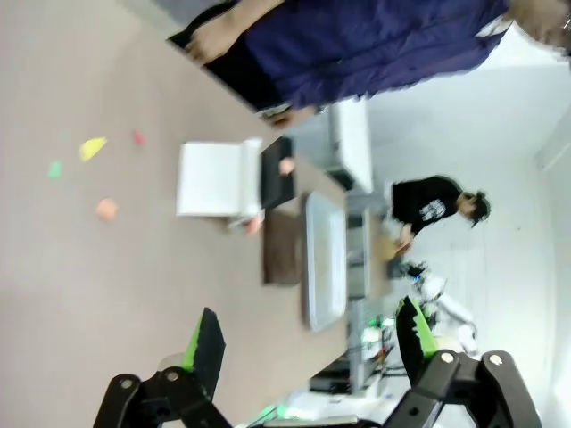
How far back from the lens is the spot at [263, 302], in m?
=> About 0.619 m.
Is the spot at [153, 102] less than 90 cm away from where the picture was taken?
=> Yes.
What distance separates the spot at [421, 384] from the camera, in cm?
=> About 8.0 cm.
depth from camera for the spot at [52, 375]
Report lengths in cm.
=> About 23.0 cm.
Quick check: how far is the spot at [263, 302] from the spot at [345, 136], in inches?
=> About 40.5 in.
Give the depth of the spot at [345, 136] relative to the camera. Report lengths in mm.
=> About 1420 mm.
